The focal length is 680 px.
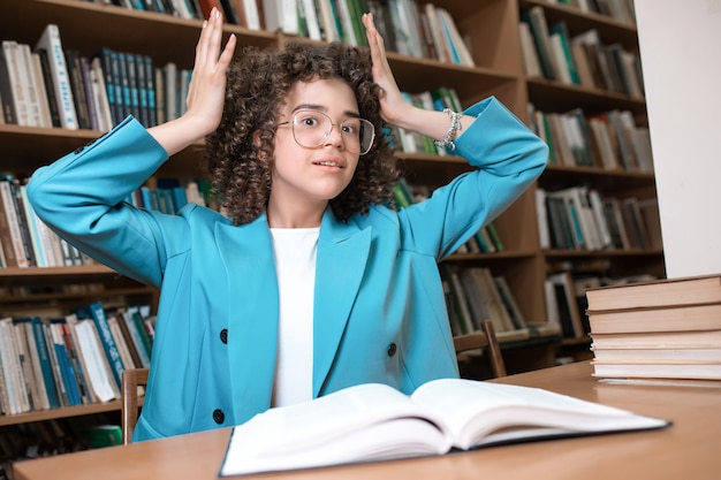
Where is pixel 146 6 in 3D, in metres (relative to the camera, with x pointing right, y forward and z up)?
(-0.70, 2.25, 0.77)

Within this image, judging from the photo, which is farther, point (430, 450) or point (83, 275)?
point (83, 275)

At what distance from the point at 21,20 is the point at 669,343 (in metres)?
2.08

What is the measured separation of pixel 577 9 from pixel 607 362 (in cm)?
293

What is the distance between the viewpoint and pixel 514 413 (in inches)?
25.4

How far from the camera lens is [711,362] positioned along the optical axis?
96 centimetres

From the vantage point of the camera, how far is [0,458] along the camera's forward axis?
80.7 inches

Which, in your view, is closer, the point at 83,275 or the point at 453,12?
the point at 83,275

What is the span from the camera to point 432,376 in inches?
54.6

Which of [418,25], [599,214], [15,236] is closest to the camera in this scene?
[15,236]

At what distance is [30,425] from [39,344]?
1.10 ft

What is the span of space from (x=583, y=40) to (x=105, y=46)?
2537 mm

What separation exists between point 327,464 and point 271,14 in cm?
211

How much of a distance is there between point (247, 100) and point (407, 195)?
1.29 meters

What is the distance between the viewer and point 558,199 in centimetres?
337

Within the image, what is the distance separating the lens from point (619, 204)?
3.74 m

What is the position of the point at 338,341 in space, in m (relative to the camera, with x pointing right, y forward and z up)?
(-0.04, 1.27, -0.19)

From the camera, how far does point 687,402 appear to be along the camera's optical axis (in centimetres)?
85

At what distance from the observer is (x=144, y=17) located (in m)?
2.20

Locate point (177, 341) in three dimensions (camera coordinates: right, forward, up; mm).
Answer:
(-347, 1304, -193)

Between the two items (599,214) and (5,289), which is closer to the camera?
(5,289)

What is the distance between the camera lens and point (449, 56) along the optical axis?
119 inches

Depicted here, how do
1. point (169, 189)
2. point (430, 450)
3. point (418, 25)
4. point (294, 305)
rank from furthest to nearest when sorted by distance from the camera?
1. point (418, 25)
2. point (169, 189)
3. point (294, 305)
4. point (430, 450)
